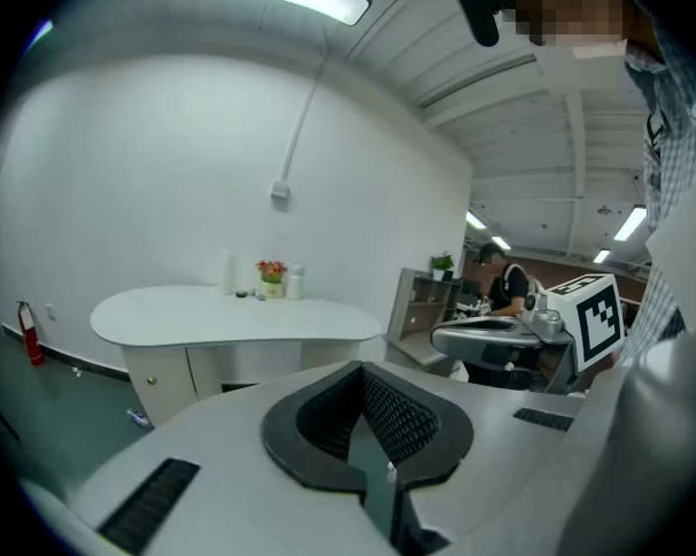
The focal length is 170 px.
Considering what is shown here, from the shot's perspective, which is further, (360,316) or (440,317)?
(440,317)

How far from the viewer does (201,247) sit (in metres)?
0.783

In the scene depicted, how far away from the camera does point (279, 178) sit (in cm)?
89.0

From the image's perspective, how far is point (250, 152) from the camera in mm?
785

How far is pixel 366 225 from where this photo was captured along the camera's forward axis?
3.917 feet

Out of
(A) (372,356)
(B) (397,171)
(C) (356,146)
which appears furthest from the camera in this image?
(A) (372,356)

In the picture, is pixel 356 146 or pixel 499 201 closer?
pixel 356 146

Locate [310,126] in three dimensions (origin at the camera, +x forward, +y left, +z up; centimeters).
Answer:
(88.2, 24.6, 94.8)

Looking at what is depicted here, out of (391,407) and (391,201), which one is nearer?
(391,407)

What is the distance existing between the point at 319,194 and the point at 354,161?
1.166 ft

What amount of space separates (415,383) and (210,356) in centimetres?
81.3

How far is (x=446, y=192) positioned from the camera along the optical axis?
150.4cm

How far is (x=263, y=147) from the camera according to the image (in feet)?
2.647

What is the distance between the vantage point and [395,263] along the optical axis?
1374 mm

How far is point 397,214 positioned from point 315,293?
873 millimetres

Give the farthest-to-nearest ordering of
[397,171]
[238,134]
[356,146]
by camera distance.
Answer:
[397,171] > [356,146] > [238,134]

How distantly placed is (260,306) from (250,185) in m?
0.656

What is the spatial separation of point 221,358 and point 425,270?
177.8 centimetres

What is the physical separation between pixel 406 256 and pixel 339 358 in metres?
1.006

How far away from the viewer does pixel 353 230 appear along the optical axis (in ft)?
3.791

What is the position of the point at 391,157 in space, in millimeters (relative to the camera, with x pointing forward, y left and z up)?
(1164, -324, 934)

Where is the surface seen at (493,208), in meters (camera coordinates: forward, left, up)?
(2.516, -2.701, 1.313)

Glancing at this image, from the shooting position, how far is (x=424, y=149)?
50.79 inches
